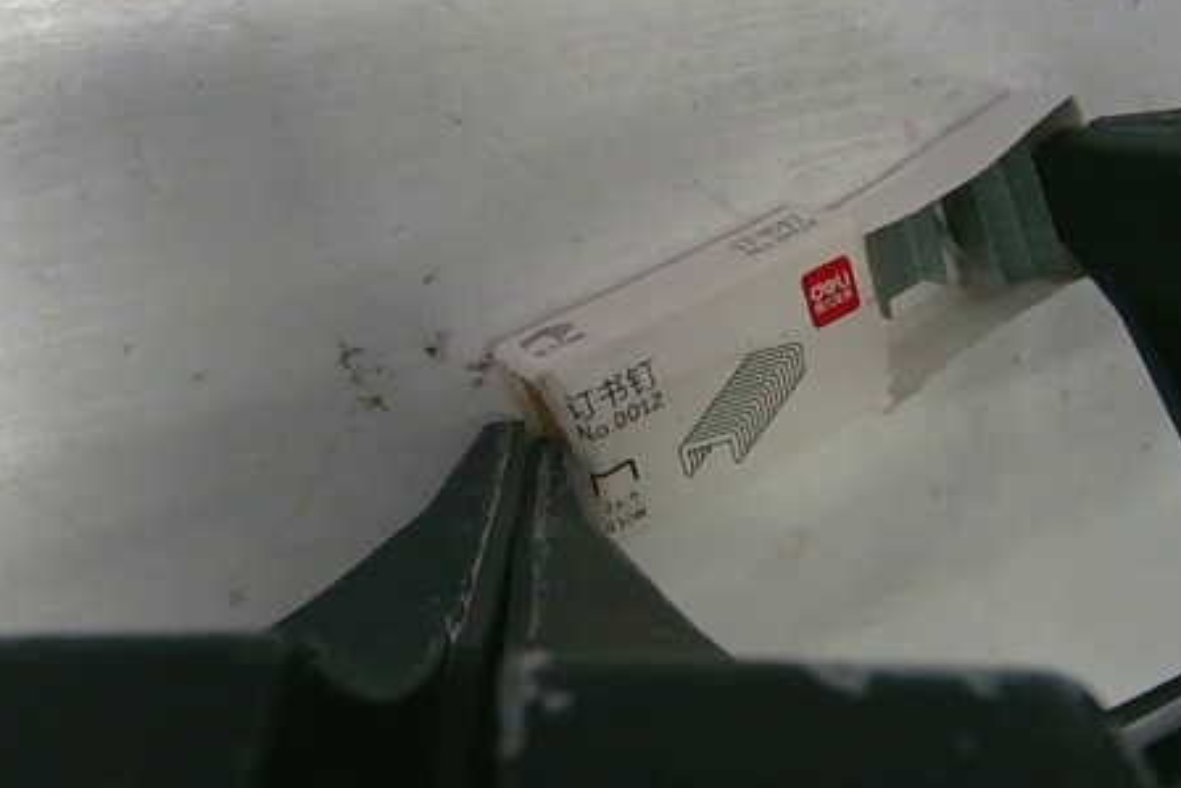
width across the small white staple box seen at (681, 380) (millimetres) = 31
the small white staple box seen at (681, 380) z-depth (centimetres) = 14
